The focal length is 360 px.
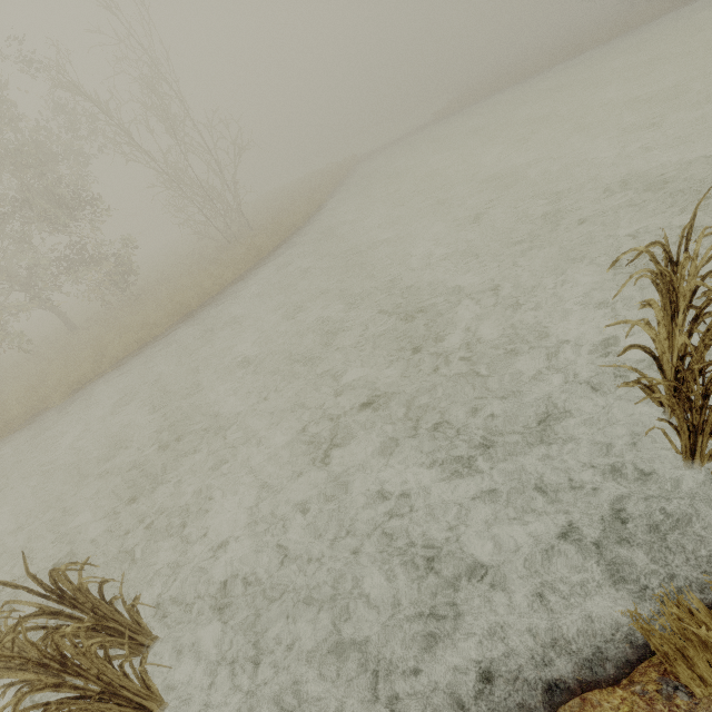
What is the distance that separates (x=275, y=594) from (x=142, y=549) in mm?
2534

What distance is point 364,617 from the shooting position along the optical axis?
3.11m

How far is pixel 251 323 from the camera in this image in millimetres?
10242

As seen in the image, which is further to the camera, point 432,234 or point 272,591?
point 432,234

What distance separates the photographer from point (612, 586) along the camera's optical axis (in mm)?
2580

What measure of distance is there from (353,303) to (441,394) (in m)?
4.19

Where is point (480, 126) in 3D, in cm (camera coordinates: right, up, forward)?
(730, 1352, 2095)

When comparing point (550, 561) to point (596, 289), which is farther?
point (596, 289)

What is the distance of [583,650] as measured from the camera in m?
2.37

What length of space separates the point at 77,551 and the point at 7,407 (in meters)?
10.4

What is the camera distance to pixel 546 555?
9.53 ft

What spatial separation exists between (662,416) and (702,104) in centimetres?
1109

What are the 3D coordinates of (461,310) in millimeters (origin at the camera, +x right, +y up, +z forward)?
(1853, 794, 6273)

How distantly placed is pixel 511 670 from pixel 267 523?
2.89 meters

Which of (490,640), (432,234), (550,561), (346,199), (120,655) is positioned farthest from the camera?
(346,199)

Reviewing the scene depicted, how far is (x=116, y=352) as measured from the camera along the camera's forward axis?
12.8m

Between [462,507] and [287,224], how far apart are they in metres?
18.8

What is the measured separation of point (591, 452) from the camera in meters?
3.41

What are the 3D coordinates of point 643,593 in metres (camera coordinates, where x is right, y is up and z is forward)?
(2.00, -1.65, 2.47)

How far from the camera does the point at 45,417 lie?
11.2 m

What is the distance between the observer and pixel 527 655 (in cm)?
248

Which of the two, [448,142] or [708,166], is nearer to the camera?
[708,166]

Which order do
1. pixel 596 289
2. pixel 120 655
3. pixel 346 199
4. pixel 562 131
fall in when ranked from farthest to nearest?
pixel 346 199 > pixel 562 131 > pixel 596 289 > pixel 120 655
